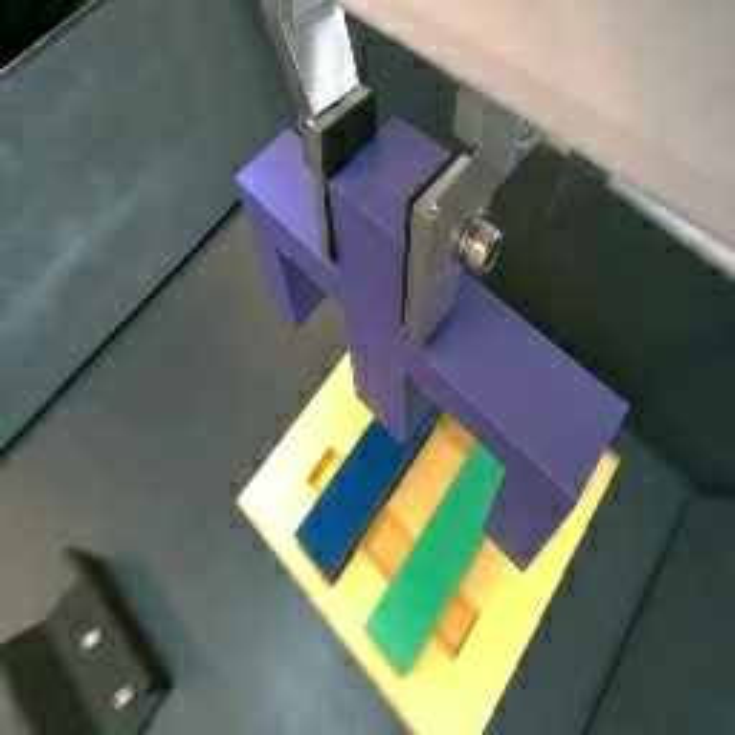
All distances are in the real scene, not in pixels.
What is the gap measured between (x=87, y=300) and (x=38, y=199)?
3.45 inches

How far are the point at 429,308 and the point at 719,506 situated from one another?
0.398 m

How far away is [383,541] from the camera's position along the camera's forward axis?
385mm

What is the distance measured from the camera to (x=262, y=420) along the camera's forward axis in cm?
46.3

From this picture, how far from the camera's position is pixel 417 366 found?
159 millimetres

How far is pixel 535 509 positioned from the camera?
0.488 feet

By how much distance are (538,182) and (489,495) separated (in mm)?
203

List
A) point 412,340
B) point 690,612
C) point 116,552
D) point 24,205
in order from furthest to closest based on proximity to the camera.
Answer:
1. point 24,205
2. point 116,552
3. point 690,612
4. point 412,340

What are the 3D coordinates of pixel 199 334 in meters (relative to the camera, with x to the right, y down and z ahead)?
(-0.180, -0.027, 0.503)

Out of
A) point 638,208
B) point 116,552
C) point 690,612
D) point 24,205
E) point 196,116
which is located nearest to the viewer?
point 638,208

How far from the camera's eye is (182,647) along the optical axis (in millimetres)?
394

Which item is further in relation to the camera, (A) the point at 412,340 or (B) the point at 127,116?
(B) the point at 127,116

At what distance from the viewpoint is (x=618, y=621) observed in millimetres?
384

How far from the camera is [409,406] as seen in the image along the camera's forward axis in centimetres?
19.2

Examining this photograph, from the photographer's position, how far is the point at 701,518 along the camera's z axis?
391 millimetres

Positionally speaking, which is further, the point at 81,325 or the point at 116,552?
the point at 81,325

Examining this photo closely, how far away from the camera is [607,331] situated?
40.2 centimetres

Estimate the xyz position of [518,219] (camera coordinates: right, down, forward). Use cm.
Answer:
(14.7, -10.2, 41.3)

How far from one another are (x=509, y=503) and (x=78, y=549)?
39.3 cm

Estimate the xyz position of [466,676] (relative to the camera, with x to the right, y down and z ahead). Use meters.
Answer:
(0.079, 0.171, 0.327)

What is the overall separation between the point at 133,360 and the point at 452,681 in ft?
1.323

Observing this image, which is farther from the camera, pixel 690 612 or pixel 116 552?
pixel 116 552

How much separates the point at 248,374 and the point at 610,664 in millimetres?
393
